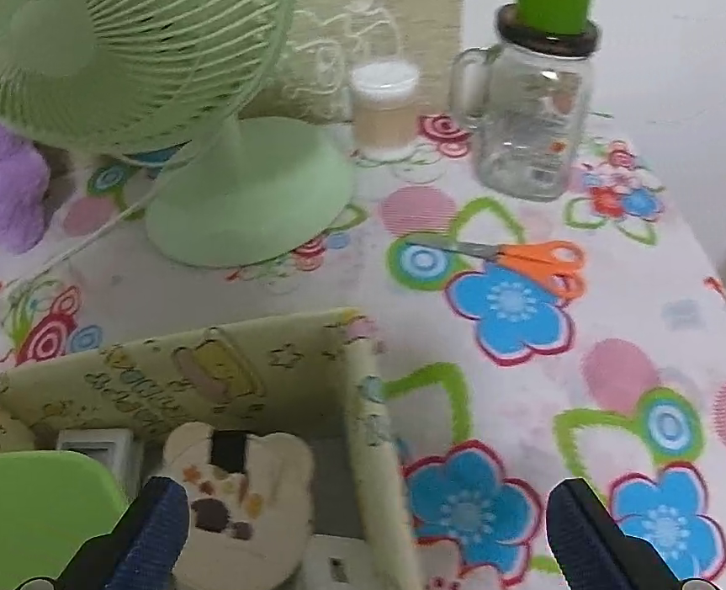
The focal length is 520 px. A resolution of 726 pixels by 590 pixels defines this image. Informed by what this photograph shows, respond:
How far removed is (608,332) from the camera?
0.307 meters

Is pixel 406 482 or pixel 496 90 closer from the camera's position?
pixel 406 482

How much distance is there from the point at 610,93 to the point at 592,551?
519 mm

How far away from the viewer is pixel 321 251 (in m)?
0.366

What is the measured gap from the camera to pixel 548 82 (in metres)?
0.308

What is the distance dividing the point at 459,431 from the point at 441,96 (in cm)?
32.7

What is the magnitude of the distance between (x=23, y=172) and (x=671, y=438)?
0.521 meters

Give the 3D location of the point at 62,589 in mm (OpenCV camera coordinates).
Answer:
(-51, 48, 66)

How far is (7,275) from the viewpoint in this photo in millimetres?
385

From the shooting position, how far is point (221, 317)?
0.335m

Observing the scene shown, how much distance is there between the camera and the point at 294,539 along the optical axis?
0.193 metres

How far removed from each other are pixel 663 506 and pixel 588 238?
202mm

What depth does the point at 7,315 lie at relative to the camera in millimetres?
353

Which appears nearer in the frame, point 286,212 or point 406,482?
point 406,482

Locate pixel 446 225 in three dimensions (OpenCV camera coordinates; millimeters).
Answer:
(60, -51, 374)

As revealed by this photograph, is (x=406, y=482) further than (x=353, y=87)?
No

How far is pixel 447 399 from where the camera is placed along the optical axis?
0.286m

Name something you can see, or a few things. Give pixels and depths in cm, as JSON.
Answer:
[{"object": "cotton swab jar", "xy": [385, 107], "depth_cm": 38.6}, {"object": "round bear-eared case", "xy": [236, 519], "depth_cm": 19.6}, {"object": "floral tablecloth", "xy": [539, 443], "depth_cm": 26.4}]
